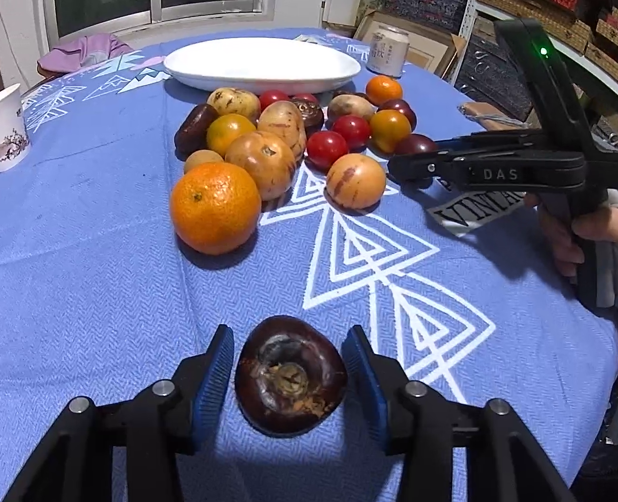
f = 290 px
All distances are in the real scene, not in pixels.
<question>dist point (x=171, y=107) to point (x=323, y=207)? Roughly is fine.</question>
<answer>The distance from point (x=171, y=107) to point (x=323, y=207) is 21 cm.</answer>
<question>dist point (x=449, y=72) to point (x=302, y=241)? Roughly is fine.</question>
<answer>The distance from point (x=449, y=72) to point (x=302, y=241) is 133 cm.</answer>
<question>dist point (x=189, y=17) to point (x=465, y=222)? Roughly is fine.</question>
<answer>The distance from point (x=189, y=17) to point (x=465, y=222) is 151 cm.</answer>
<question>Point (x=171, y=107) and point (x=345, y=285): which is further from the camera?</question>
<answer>Seen from the camera, of point (x=171, y=107) and point (x=345, y=285) the further one is point (x=171, y=107).</answer>
